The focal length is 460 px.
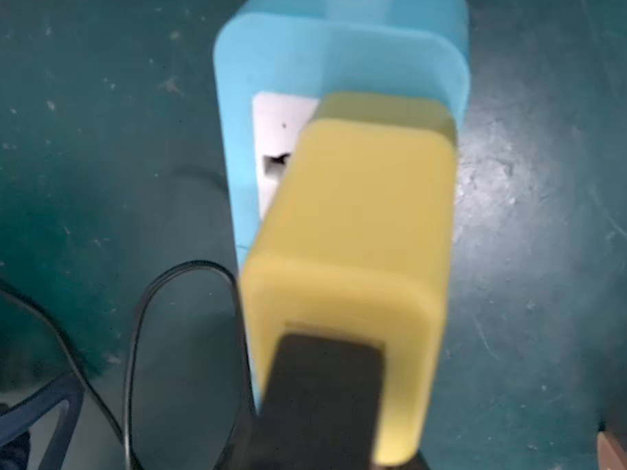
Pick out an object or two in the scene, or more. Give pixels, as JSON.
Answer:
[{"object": "yellow adapter", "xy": [350, 237]}]

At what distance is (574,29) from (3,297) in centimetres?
22.7

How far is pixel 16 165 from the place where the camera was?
0.160 m

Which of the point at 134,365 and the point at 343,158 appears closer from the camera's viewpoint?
the point at 343,158

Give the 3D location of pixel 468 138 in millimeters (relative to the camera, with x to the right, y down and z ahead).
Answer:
(46, -27, 137)

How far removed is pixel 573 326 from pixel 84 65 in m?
0.187

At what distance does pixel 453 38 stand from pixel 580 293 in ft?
0.405

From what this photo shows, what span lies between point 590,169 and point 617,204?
0.051ft

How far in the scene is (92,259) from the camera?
182mm

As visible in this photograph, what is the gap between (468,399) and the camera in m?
0.206

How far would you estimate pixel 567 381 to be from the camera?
19.2cm

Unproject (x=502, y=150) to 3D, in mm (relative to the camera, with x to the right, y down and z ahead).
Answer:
(56, -24, 138)

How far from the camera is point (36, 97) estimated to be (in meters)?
0.144

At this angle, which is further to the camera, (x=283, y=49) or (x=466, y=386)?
(x=466, y=386)

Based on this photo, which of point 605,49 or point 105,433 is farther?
point 105,433

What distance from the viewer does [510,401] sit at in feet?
0.666

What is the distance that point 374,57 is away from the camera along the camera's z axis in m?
0.078

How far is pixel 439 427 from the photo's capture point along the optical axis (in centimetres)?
21.9
